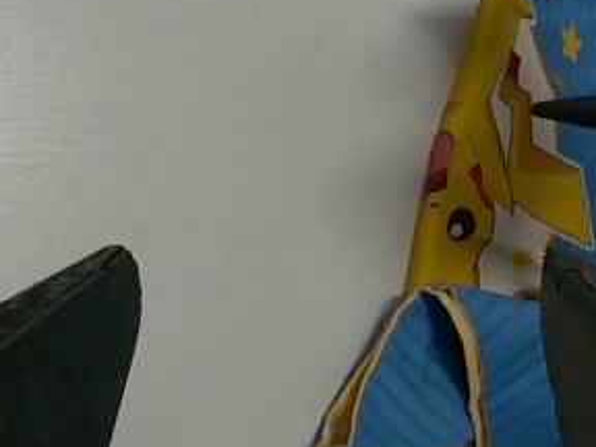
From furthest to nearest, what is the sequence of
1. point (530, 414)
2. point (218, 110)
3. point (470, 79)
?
point (470, 79) > point (530, 414) > point (218, 110)

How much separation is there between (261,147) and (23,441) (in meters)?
0.277

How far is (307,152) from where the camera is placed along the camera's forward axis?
0.394m

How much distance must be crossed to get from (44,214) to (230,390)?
0.109 meters

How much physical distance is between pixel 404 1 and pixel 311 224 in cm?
15.1

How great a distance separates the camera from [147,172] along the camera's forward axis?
33.6 centimetres

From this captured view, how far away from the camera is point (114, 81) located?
329 mm

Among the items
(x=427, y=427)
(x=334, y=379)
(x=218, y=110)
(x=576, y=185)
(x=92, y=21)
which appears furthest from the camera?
(x=576, y=185)

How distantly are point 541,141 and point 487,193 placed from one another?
0.254 ft

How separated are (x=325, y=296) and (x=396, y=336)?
0.044m

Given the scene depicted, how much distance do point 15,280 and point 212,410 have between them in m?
0.099

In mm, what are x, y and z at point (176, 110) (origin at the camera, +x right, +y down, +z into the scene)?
(-51, -48, 347)

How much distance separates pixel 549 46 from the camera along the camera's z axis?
1.814 ft

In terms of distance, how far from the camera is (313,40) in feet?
1.321

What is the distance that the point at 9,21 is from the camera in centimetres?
30.3

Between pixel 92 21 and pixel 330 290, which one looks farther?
pixel 330 290

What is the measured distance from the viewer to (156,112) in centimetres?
34.0

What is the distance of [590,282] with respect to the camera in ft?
0.389

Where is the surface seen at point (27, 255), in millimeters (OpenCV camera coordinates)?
(-96, 11, 301)

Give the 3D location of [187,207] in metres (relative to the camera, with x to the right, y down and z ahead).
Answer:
(-0.046, -0.007, 0.347)

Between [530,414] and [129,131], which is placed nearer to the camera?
[129,131]

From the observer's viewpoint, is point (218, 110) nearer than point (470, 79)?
Yes

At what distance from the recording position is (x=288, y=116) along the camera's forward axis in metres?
0.387
